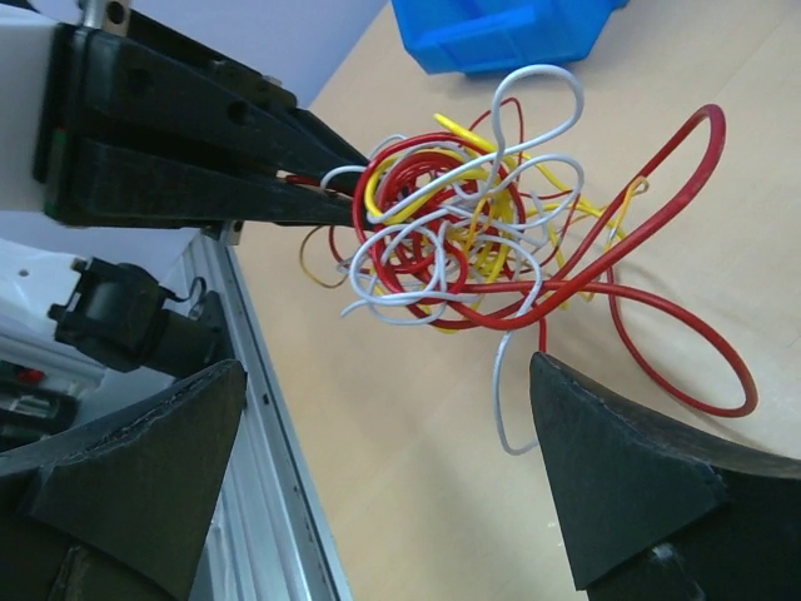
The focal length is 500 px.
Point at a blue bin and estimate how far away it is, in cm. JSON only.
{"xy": [468, 36], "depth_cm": 35.8}
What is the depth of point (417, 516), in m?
0.276
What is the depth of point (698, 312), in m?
0.220
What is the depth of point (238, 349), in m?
0.484
